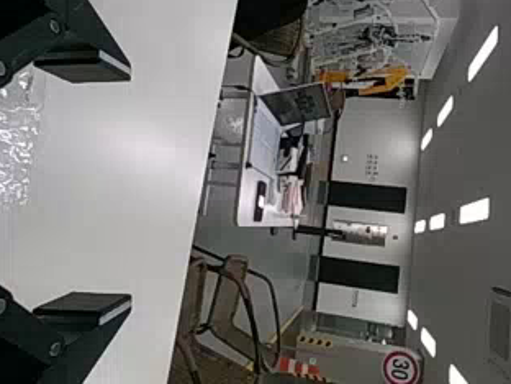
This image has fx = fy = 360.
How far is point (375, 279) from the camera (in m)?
9.267
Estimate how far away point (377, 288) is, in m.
9.248
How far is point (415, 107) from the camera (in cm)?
909.9
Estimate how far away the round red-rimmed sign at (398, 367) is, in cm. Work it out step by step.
True size ≈ 41.3 cm
Opposite edges: (384, 367), (418, 367)
Size in the image = 418 - 384 = 34 px
Distance = focal length * true size / size in the image = 360 * 41.3 / 34 = 437.3 cm
